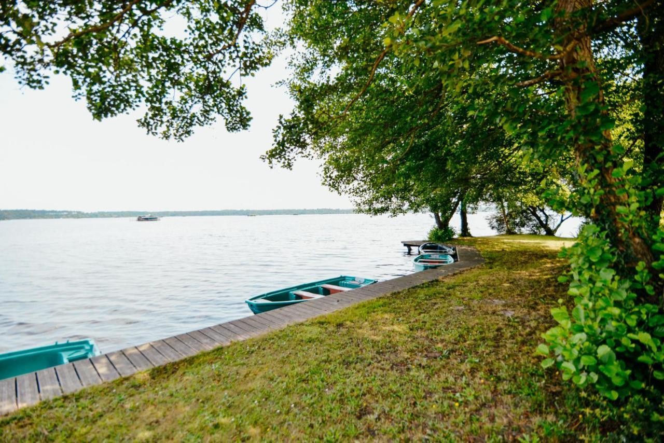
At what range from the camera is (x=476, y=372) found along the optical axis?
4004 mm

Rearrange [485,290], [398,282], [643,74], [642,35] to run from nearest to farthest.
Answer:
[642,35] → [643,74] → [485,290] → [398,282]

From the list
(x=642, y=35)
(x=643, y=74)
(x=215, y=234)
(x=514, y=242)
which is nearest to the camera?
(x=642, y=35)

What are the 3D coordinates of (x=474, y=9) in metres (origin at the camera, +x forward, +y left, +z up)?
(4.31, -2.00, 2.97)

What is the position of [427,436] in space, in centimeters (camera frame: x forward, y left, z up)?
(293, -91, -205)

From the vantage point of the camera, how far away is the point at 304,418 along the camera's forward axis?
332cm

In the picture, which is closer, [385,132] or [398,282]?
[385,132]

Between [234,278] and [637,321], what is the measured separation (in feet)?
61.3

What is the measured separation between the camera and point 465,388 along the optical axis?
3.66m

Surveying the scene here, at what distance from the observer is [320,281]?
1282 centimetres

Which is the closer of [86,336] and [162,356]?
[162,356]

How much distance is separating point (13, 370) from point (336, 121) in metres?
8.98

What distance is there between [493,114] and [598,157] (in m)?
1.14

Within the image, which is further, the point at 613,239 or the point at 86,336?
the point at 86,336

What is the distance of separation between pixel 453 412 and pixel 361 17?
7724 millimetres

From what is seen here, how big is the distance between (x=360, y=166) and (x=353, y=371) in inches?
300

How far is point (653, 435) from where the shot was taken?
248 centimetres

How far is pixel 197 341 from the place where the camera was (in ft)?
19.5

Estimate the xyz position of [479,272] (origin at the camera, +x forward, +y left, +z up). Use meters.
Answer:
(10.91, -5.24, -1.82)

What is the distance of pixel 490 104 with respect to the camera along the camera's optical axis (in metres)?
3.54

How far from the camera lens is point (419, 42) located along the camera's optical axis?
3191 mm

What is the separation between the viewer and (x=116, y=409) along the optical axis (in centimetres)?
370

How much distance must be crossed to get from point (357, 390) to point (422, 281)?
261 inches
